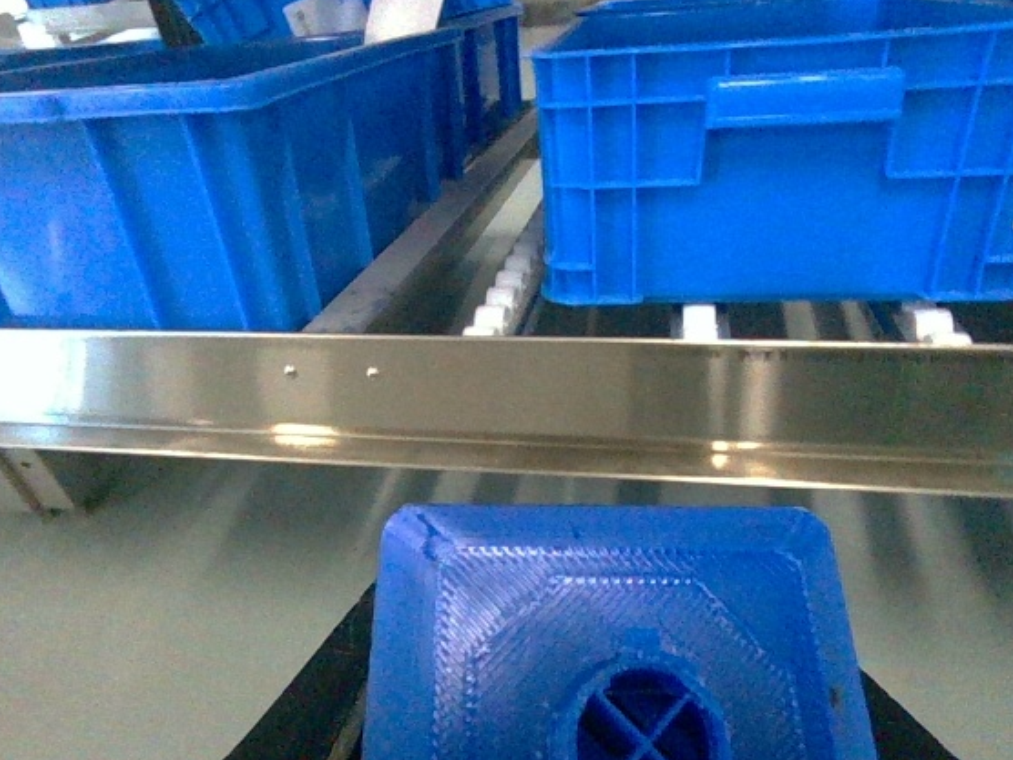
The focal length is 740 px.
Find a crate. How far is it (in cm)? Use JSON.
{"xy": [206, 186], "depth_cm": 43.9}
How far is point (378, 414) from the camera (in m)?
0.51
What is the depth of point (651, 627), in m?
0.07
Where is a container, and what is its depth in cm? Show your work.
Location: (591, 669)
Opposite edges: (370, 672), (857, 672)
Size in pixels = 857 - 370 = 487 px
Real size ≈ 4.6 cm
Depth = focal length × real size / size in pixels = 740 × 4.6 / 487 = 7.0 cm
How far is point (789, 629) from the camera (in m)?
0.07
